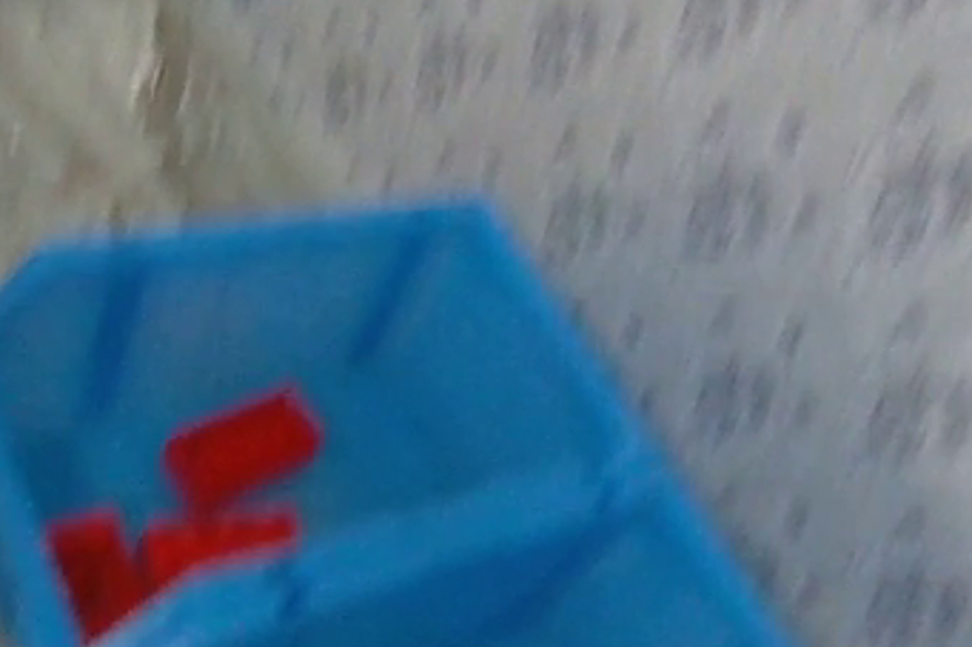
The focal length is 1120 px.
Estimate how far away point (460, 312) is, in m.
0.52
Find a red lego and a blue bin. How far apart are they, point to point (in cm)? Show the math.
Red lego: pixel (252, 446), depth ~ 48.5 cm
Blue bin: pixel (514, 611), depth ~ 47.3 cm
Difference across the image ~ 13.3 cm
Depth difference = 48.5 - 47.3 = 1.2 cm
Total distance = sqrt(difference across the image**2 + depth difference**2) = sqrt(13.3**2 + 1.2**2) = 13.4 cm
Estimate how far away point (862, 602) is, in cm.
48.6
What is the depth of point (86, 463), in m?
0.47
